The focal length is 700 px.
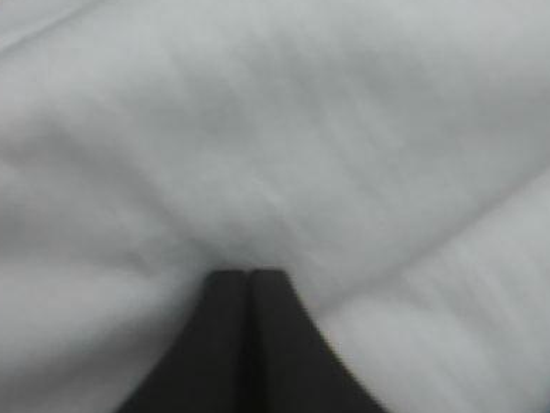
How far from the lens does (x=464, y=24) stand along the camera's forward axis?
0.390 ft

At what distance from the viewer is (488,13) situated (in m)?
0.120

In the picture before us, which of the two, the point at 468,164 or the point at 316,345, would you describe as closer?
the point at 316,345

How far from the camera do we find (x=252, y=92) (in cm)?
11.1

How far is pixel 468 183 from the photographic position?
12.7cm

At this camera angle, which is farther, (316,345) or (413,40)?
(413,40)

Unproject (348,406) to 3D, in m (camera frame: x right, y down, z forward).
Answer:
(0.008, 0.022, 0.080)

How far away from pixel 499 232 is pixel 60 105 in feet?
0.268

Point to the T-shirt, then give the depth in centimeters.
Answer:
[294,88], 11.4 centimeters

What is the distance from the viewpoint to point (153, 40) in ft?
0.347

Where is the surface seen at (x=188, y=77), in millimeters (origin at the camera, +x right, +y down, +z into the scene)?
(-13, -20, 107)

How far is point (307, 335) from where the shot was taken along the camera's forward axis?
0.313 ft

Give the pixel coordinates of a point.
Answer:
[249, 279]

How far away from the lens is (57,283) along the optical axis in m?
0.110

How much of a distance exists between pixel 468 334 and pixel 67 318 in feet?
0.228

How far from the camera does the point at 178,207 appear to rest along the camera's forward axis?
4.44 inches

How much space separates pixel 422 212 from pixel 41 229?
0.211 feet

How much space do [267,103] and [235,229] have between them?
0.021 m
